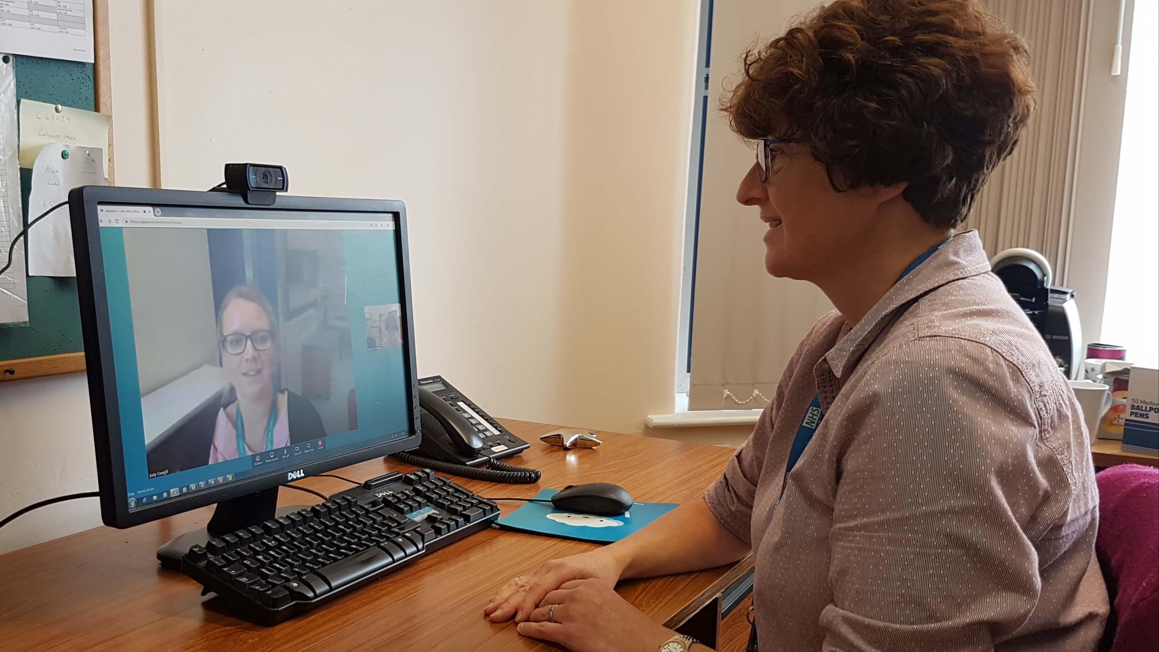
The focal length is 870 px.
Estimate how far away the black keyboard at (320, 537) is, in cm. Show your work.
Edge pixels: (206, 593), (473, 492)
True span parallel to the image plane ≈ 34.0 cm
Apparent span = √((473 - 206)² + (593 - 492)²) = 285 px
Depth = focal length × true span / apparent span = 870 × 34.0 / 285 = 103.8 cm
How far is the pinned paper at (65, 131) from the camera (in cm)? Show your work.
Edge pixels: (18, 136), (110, 136)
True span parallel to the image plane ≈ 12.7 cm
Apparent span = 110 - 18 = 92 px
Depth = focal length × true span / apparent span = 870 × 12.7 / 92 = 120.1 cm
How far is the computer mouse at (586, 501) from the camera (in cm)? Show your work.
Edge pixels: (550, 498), (633, 502)
True span parallel to the image plane ≈ 12.3 cm
Apparent span = √((633 - 550)² + (502 - 498)²) = 83 px
Depth = focal length × true span / apparent span = 870 × 12.3 / 83 = 128.9 cm
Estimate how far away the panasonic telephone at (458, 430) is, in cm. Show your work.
Edge pixels: (421, 433), (540, 472)
True span parallel to the image plane ≈ 22.5 cm
Apparent span = √((540 - 421)² + (472 - 433)²) = 125 px
Depth = focal length × true span / apparent span = 870 × 22.5 / 125 = 156.6 cm
